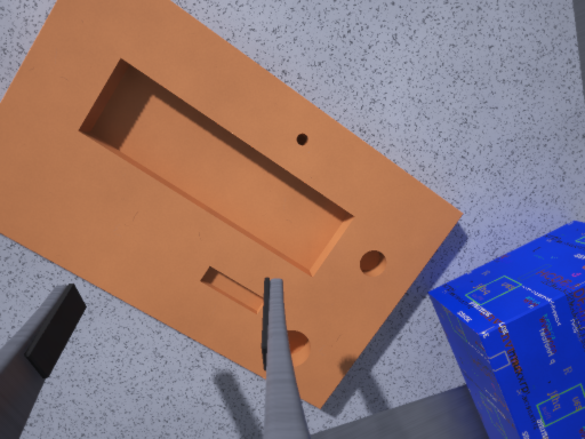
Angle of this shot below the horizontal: 78°
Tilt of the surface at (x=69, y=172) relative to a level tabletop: 0°
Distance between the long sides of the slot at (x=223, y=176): 4 cm
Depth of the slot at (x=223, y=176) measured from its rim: 1 cm
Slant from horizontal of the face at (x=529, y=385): 0°
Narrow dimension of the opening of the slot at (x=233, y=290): 1 cm
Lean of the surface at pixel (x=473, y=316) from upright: 0°
